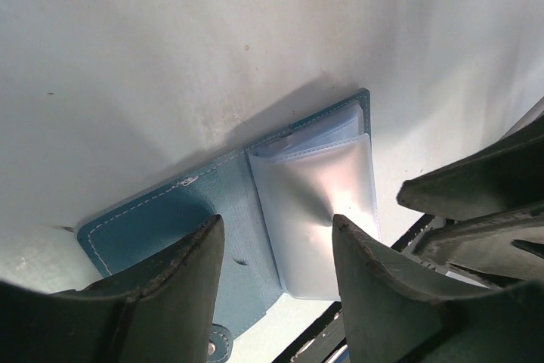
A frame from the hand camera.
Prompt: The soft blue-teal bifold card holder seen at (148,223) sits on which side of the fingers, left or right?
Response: left

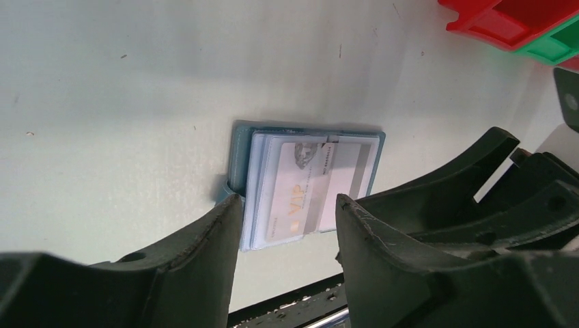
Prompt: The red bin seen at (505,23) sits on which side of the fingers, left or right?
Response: right

